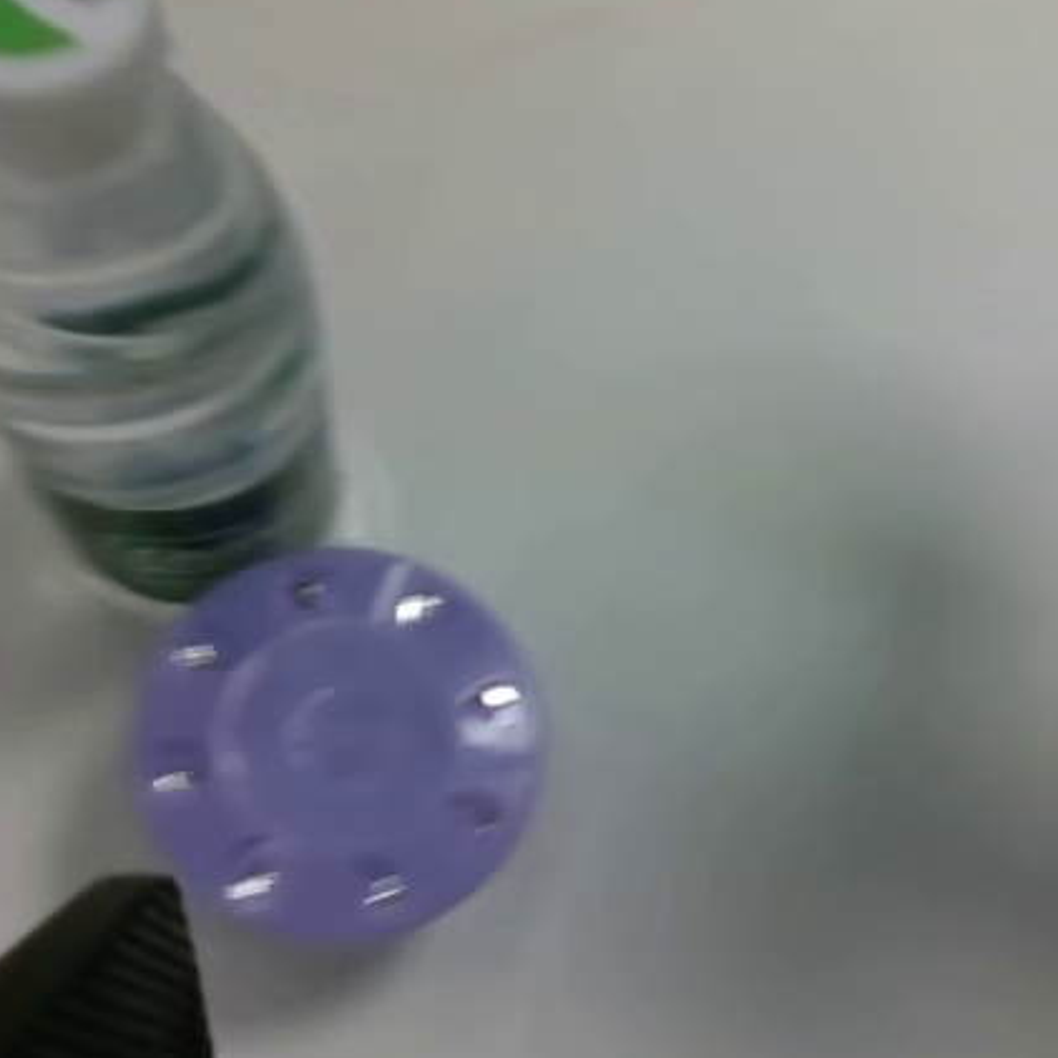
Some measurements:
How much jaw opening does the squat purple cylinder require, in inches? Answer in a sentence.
The width across the squat purple cylinder works out to 2.8 in.

